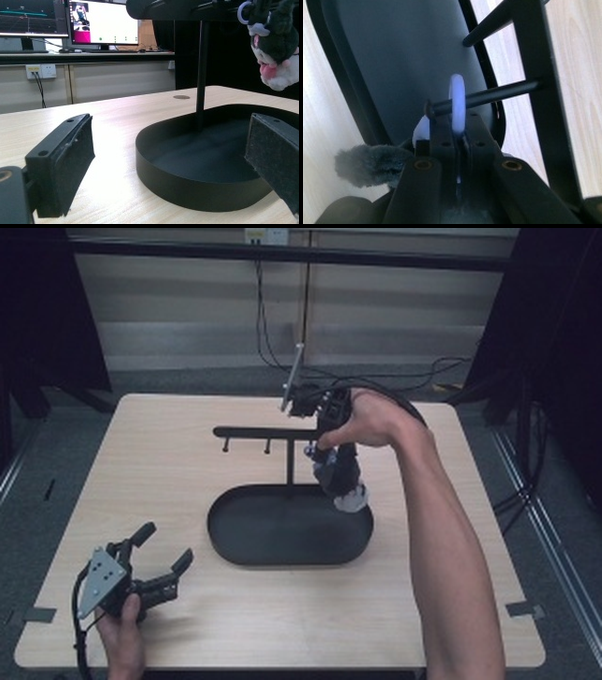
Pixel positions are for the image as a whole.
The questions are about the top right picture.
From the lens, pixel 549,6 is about 262 mm away.
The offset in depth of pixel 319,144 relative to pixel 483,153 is 192 mm.
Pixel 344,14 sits 242 mm from the camera.
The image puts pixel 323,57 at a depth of 251 mm.
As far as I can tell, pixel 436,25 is 252 mm from the camera.
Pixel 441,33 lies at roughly 254 mm from the camera.
